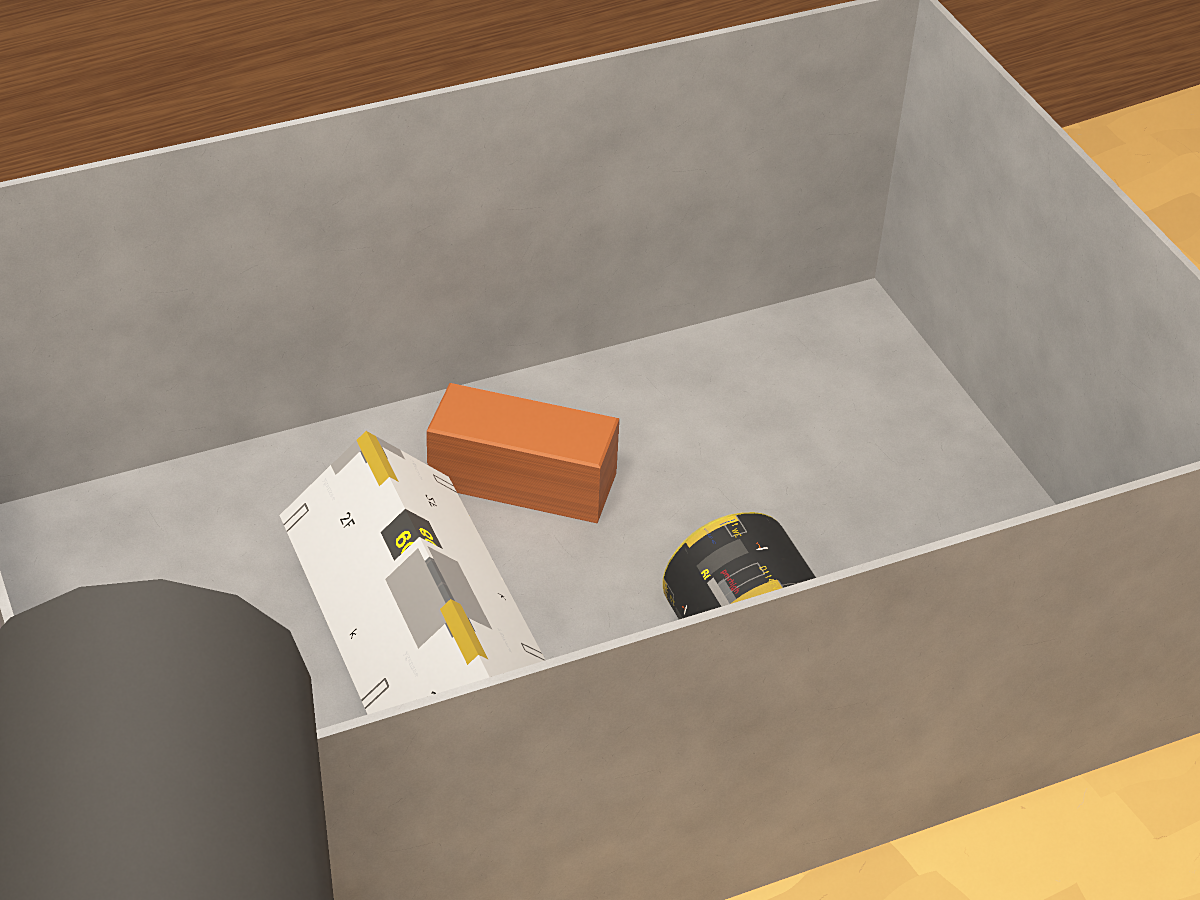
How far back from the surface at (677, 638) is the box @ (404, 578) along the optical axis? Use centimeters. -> 19
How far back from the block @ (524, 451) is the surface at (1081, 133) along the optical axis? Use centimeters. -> 32
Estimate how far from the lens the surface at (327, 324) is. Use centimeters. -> 123
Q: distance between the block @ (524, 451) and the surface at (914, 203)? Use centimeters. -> 31
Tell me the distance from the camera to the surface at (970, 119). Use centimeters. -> 123
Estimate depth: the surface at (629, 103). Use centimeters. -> 121
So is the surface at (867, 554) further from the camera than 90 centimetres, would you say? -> yes
